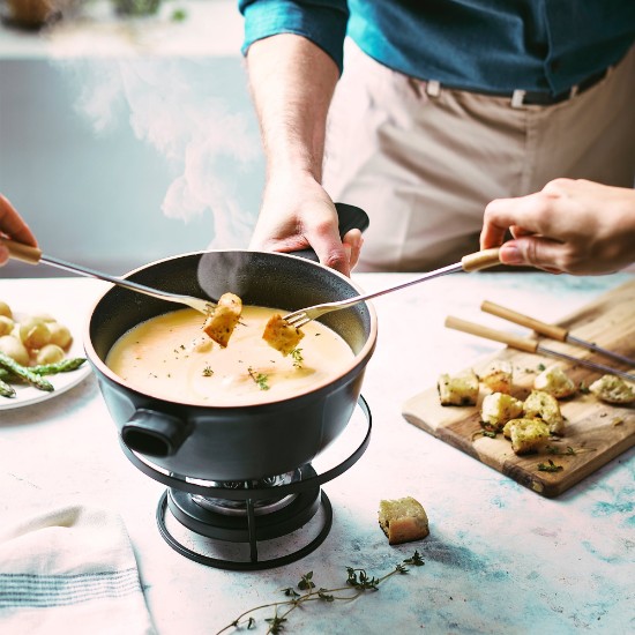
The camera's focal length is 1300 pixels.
the asparagus spear at [58, 366]_width = 1.0 centimeters
foreground pick, the asparagus spear at [58, 366] vs the toasted bread cube at [224, 319] = the toasted bread cube
the toasted bread cube at [224, 319] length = 3.7 centimeters
the melted cheese at [226, 368] longest dimension = 18.4 centimeters
